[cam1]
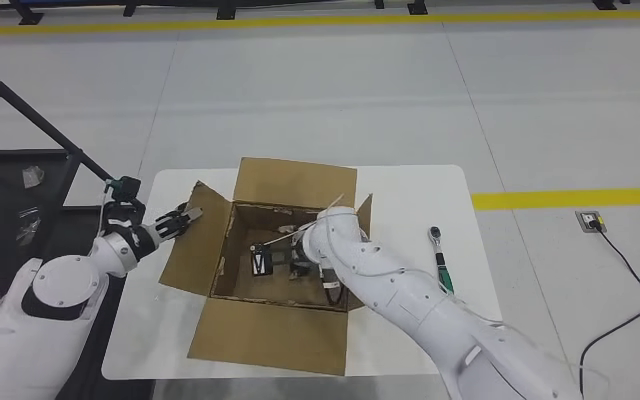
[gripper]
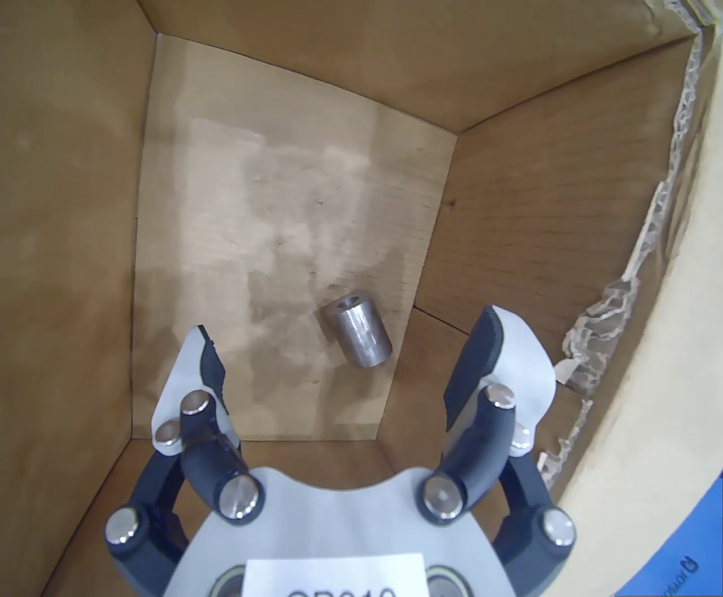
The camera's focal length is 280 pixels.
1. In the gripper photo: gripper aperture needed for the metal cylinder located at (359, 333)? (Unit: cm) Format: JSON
{"estimate_cm": 3.7}
